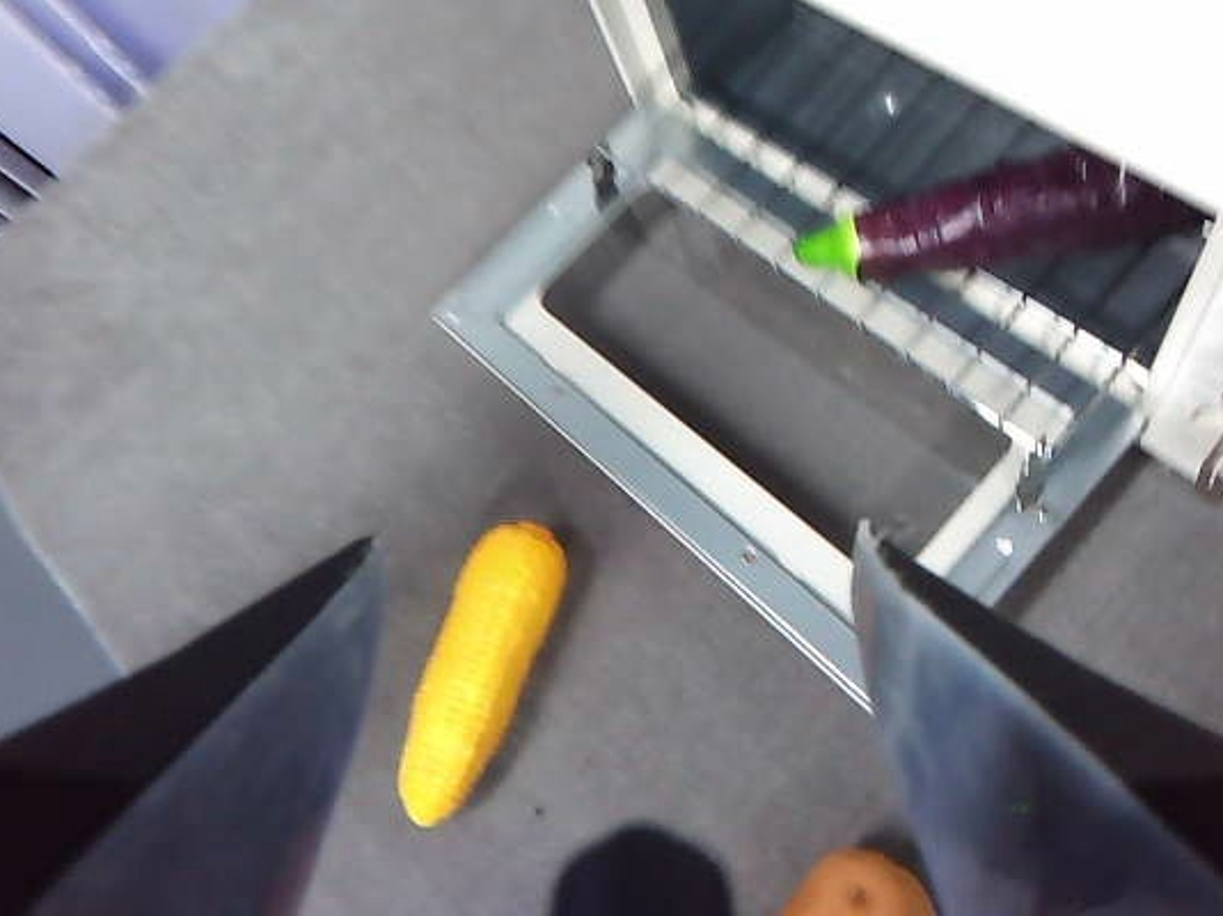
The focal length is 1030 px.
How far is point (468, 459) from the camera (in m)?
0.534
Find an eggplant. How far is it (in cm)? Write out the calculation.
Position in the image: (999, 214)
Edges: (987, 169), (1003, 262)
Span in pixels = √((1003 − 987)² + (262 − 169)²) = 94 px
Actual span ≈ 3.6 cm
Depth = focal length × actual span / span in pixels = 1030 × 3.6 / 94 = 39.4 cm
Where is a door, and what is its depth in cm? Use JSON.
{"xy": [724, 413], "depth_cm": 50.7}
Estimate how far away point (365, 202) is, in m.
0.619
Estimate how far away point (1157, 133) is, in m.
0.287
